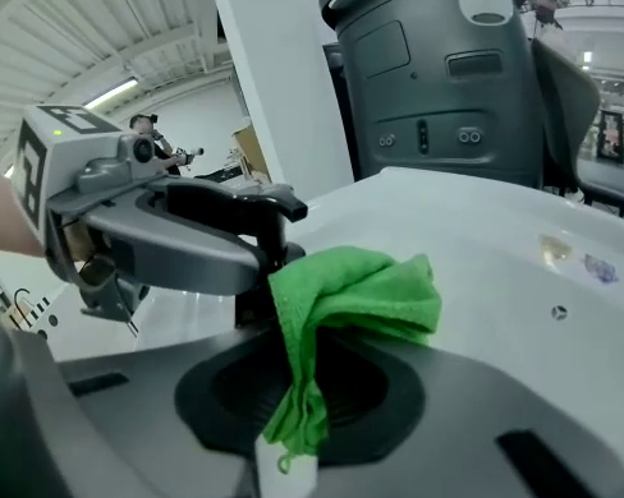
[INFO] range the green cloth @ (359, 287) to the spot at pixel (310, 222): 21 centimeters.
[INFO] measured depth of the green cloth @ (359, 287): 10 centimeters.
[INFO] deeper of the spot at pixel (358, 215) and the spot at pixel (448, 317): The spot at pixel (358, 215).
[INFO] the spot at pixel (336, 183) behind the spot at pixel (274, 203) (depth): 52 centimeters.
